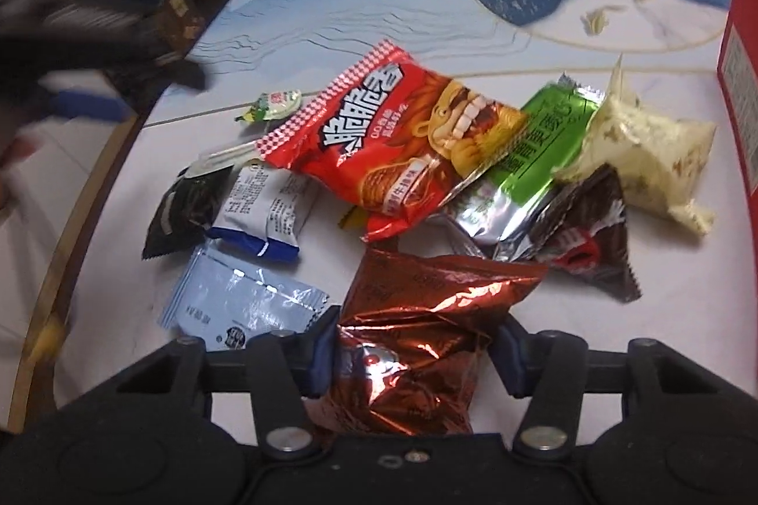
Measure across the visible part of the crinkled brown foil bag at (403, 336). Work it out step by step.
Real size ≈ 4.3 cm
Edges: (341, 316), (480, 362)
Size in the image = √((480 − 341)² + (362 − 316)²) = 146 px
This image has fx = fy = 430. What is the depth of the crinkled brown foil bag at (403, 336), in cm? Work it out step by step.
Distance from the camera = focal length × real size / size in the image = 430 × 4.3 / 146 = 12.7 cm
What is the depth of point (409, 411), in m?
0.110
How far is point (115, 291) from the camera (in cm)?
25.6
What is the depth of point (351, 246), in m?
0.228
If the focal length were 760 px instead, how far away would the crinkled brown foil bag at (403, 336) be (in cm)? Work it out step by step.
Distance from the camera = focal length × real size / size in the image = 760 × 4.3 / 146 = 22.4 cm
